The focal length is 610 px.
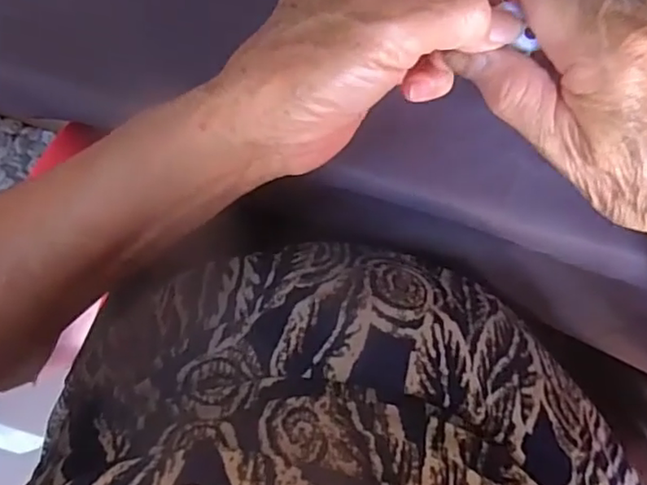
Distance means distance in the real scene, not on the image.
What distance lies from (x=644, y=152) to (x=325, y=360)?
0.145m

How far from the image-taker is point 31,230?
0.227 m

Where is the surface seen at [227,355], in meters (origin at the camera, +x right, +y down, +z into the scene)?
(-0.043, 0.049, 0.274)

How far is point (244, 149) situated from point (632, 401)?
278mm

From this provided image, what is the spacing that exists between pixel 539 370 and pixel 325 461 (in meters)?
0.124

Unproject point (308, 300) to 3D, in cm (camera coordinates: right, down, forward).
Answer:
(-0.7, 2.7, 28.7)

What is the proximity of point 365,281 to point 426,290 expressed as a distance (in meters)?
0.030

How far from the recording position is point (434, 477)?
0.739 feet

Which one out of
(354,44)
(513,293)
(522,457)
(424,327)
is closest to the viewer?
(354,44)

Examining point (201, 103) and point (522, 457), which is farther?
point (522, 457)

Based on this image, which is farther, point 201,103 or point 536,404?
point 536,404

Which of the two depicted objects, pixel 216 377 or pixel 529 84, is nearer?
pixel 529 84

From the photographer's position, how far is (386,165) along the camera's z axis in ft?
0.920

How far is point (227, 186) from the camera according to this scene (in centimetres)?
23.3

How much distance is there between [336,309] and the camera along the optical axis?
285 millimetres

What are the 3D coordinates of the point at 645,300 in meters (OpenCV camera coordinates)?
(0.165, 0.029, 0.322)

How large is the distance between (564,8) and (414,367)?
0.152 meters

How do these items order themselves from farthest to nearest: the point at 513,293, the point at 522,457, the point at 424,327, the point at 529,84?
1. the point at 513,293
2. the point at 424,327
3. the point at 522,457
4. the point at 529,84

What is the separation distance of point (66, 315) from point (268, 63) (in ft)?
0.468

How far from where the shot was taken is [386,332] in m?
0.279

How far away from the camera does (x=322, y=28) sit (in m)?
0.198

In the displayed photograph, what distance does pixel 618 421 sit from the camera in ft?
1.182

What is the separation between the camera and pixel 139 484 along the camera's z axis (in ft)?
0.645
